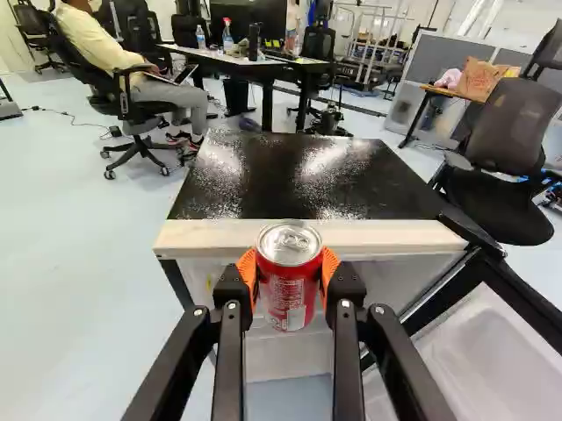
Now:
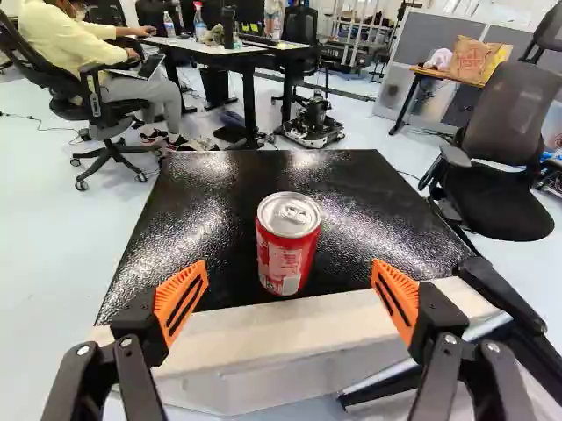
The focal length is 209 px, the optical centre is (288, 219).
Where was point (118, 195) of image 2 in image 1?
[142, 185]
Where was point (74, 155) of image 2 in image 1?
[104, 148]
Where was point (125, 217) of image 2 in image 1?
[147, 204]
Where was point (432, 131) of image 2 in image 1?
[441, 146]
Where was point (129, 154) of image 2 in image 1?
[155, 150]
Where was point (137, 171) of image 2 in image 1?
[161, 165]
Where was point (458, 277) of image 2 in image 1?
[437, 220]
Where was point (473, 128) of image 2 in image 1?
[476, 138]
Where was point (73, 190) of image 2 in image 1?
[102, 179]
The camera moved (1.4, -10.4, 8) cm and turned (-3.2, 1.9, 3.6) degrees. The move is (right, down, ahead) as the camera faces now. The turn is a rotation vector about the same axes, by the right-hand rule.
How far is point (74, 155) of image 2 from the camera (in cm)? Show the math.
Match in image 1: (104, 148)
Lens distortion: too large to triangulate
Depth: about 162.7 cm
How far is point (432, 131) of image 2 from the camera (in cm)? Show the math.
Match in image 1: (441, 146)
Lens distortion: small
Corrected for the turn = (441, 146) rotated by (3.2, -1.9, -3.6) degrees = (429, 125)
Parallax in y = 125 - 131 = -6 px, too small to triangulate
Depth: about 286.2 cm
